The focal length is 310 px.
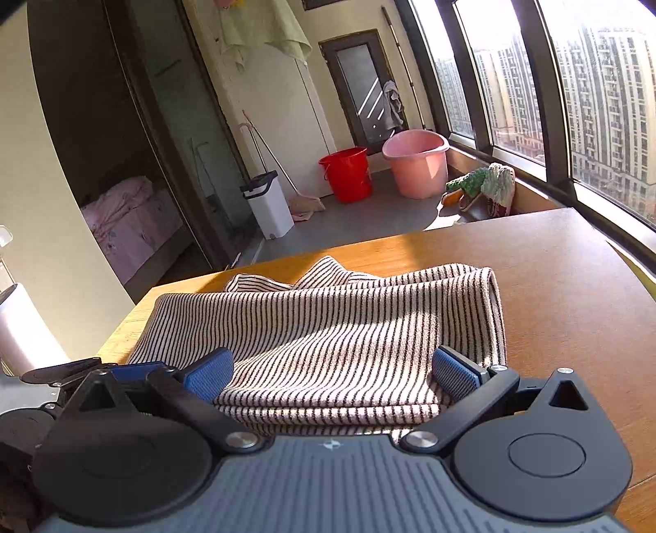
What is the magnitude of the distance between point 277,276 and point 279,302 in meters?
0.137

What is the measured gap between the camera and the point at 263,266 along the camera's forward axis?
350 mm

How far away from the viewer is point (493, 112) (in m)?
1.255

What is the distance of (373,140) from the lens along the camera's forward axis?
6.998ft

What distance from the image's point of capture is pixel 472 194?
134.7 centimetres

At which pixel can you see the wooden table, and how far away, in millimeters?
(574, 279), 171 millimeters

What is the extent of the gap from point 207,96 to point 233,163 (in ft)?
1.863

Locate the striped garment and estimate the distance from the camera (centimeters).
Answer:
[328,328], 17.3 centimeters

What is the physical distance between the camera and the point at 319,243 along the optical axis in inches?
65.36

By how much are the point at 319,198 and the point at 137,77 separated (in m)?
1.539

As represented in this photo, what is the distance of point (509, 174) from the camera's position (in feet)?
3.573

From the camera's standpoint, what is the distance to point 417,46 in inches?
65.03

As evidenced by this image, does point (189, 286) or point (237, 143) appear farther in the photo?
point (237, 143)

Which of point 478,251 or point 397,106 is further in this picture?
point 397,106

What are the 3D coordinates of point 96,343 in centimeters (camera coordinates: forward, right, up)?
(60.4, -60.3, -16.7)

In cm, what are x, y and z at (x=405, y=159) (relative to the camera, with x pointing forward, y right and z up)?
(162.7, 42.1, 67.6)

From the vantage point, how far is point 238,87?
1807mm

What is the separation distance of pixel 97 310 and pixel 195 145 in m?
1.586

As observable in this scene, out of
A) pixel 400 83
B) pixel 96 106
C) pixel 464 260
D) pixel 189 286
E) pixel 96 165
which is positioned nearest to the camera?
pixel 464 260
